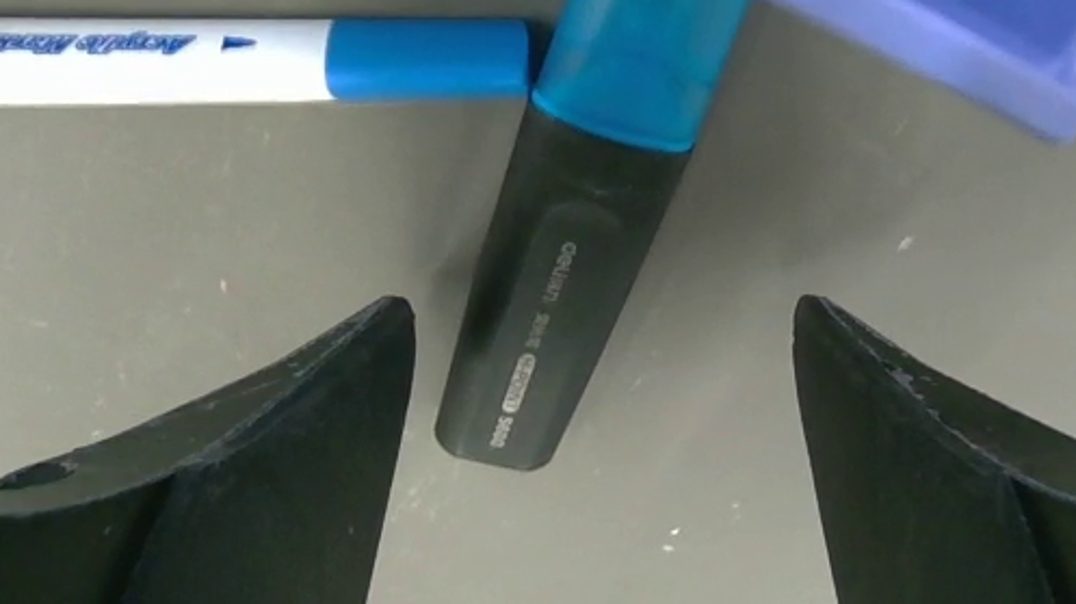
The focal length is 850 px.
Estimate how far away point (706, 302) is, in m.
0.16
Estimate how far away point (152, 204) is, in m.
0.14
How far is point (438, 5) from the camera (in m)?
0.13
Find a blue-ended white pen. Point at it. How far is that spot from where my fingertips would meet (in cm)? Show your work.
Where the fingertips would meet: pixel (601, 315), depth ≈ 14.9 cm
Blue-ended white pen: pixel (33, 61), depth ≈ 12.4 cm
Forward = object depth - fingertip depth = 12.4 - 14.9 = -2.5 cm
Right of the fingertips ≈ -8.4 cm
Down from the fingertips ≈ -4.1 cm
Total distance = √(forward² + right² + down²) = √((-2.5)² + (-8.4)² + (-4.1)²) = 9.7 cm
